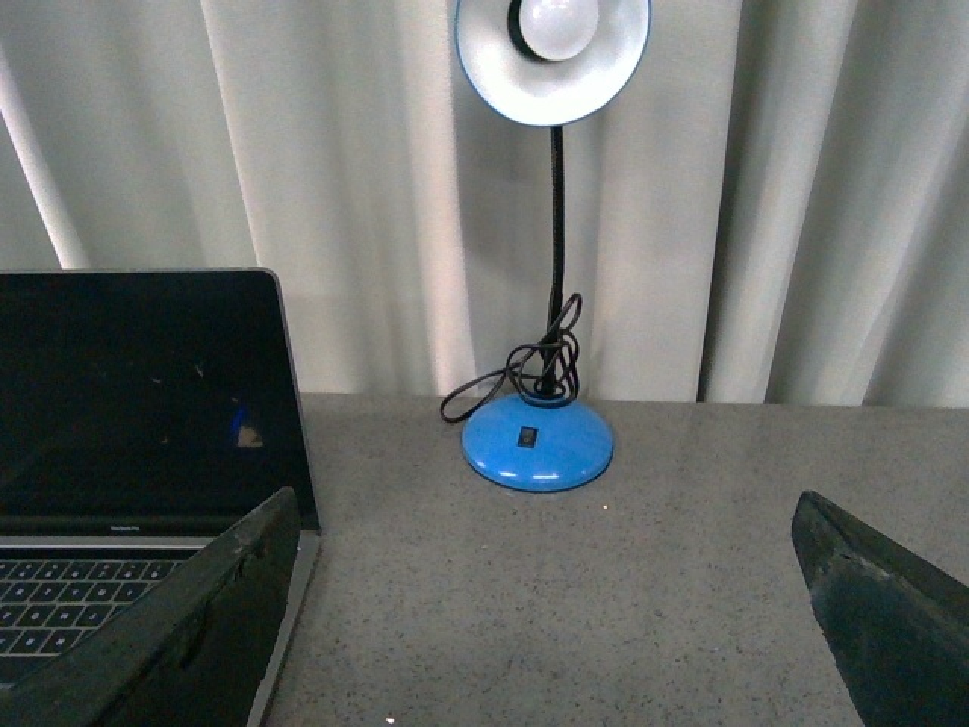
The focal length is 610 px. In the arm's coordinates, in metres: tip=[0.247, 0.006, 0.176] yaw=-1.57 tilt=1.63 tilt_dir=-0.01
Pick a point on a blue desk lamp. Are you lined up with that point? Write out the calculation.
Blue desk lamp: pixel (538, 438)
Spot straight below the gripper: below the image
Gap right in the image ≈ 0.032 m
Gap up in the image ≈ 0.364 m
Image right, in the arm's axes = (cos(yaw), sin(yaw)) = (cos(-1.57), sin(-1.57)) = (0.001, -1.000)
Image up, in the arm's axes = (-sin(yaw), cos(yaw)) = (1.000, 0.001)
Move = gap right · image right + gap up · image up = 0.032 · (0.001, -1.000) + 0.364 · (1.000, 0.001) = (0.364, -0.032) m
Goal = tip + move = (0.247, 0.006) + (0.364, -0.032) = (0.611, -0.026) m
Distance to move = √(0.364² + (-0.032)²) = 0.365 m
Lined up (within 0.02 m)? 0.365 ≥ 0.02, so no
